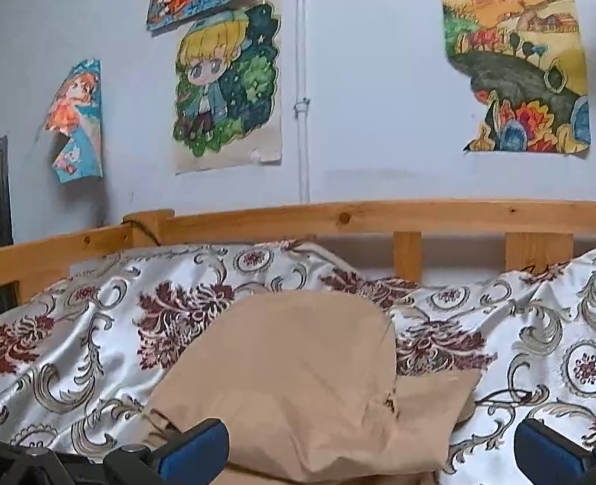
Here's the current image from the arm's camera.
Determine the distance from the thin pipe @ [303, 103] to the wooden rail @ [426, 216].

About 13.1in

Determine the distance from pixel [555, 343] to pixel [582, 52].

About 22.2in

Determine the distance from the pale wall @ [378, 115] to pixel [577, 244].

About 16.7in

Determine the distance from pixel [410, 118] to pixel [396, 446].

About 25.2in

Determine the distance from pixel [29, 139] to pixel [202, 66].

About 26.2in

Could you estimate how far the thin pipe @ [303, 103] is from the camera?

About 33.2in

